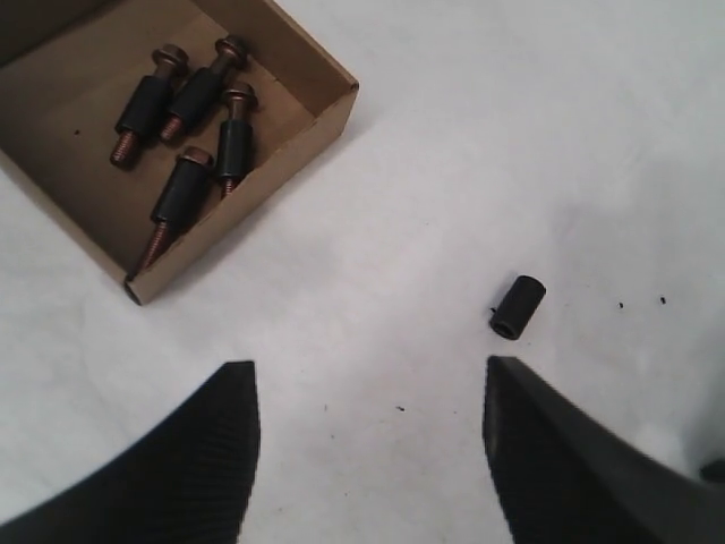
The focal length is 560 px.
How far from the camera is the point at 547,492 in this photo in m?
0.07

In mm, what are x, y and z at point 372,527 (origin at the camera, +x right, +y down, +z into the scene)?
(4, 134, 271)

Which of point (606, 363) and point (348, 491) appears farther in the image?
point (606, 363)

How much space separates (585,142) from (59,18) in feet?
1.06

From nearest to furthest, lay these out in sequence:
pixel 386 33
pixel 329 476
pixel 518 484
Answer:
pixel 518 484
pixel 329 476
pixel 386 33

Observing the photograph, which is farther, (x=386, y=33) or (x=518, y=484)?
(x=386, y=33)

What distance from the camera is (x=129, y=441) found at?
256 millimetres

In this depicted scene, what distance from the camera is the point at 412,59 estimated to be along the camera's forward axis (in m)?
0.36

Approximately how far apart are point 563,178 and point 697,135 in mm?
118

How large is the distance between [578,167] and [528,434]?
31.3 cm

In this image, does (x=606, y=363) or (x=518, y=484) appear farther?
(x=606, y=363)

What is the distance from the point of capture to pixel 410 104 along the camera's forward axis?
352 millimetres

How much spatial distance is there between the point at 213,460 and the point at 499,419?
0.05 m

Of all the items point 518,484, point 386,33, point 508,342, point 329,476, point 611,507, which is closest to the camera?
point 611,507

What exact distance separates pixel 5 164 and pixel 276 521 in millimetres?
198

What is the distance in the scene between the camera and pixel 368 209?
1.059 ft

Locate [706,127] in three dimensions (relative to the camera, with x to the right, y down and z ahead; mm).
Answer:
(245, -86, 403)

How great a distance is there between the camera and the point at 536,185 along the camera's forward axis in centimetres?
35.6

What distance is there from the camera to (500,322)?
1.013 ft

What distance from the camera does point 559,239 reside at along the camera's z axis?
1.141 ft

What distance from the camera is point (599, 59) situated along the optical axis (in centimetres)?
39.9

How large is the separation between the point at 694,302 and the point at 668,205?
0.07 meters

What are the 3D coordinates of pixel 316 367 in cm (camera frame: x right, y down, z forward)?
(-2.4, 6.2, 28.8)
